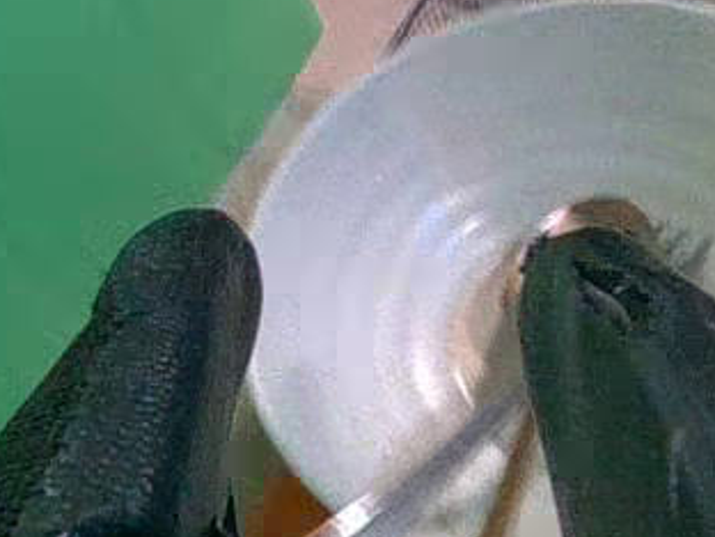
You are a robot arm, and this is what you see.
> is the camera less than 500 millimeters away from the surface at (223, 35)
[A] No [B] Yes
[B] Yes
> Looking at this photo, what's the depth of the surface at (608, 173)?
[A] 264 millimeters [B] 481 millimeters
[A] 264 millimeters
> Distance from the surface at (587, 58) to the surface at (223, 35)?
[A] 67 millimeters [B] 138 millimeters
[B] 138 millimeters
